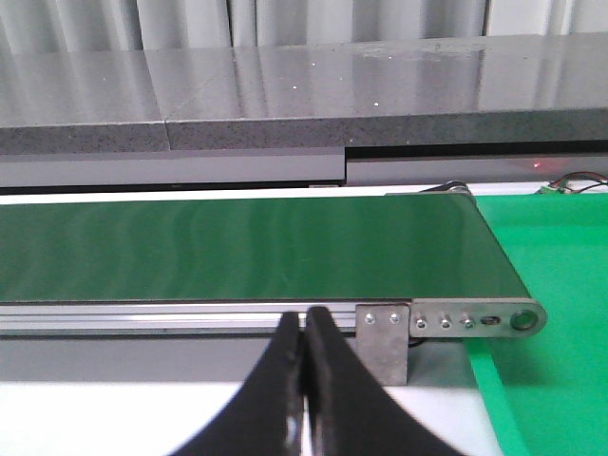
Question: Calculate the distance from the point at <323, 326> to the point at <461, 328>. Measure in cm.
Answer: Roughly 21.9 centimeters.

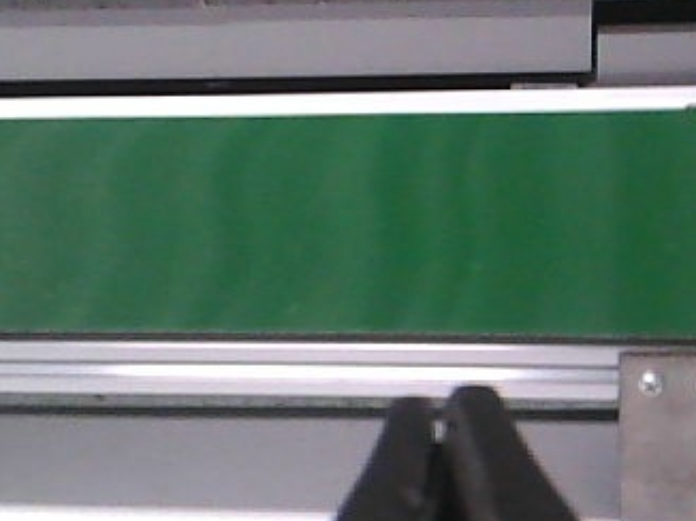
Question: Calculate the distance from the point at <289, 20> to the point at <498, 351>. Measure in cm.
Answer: Roughly 35.1 centimeters.

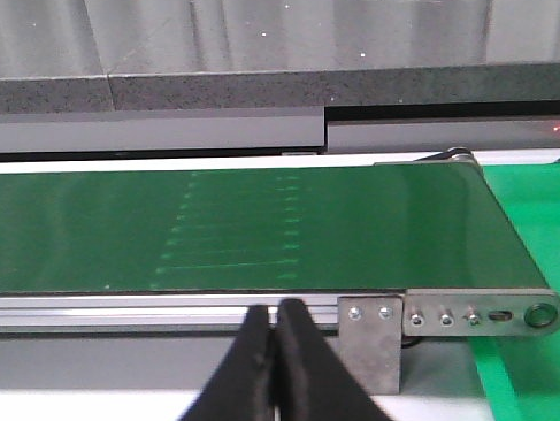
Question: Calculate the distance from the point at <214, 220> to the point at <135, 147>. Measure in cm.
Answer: Roughly 28.3 centimeters.

